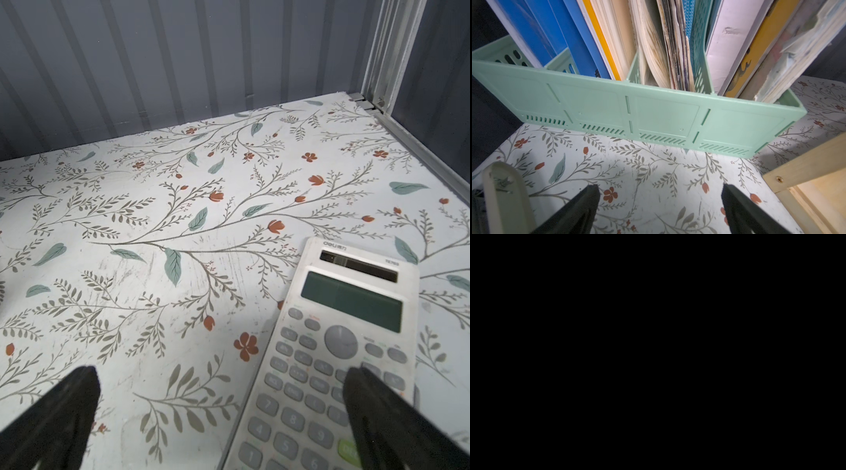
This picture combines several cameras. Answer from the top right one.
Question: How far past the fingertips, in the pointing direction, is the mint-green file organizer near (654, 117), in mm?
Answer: 65mm.

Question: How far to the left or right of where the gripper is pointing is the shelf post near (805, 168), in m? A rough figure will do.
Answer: Right 0.14m.

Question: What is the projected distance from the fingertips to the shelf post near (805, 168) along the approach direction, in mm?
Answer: 27mm.

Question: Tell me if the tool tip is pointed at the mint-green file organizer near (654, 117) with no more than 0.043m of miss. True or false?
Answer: True.

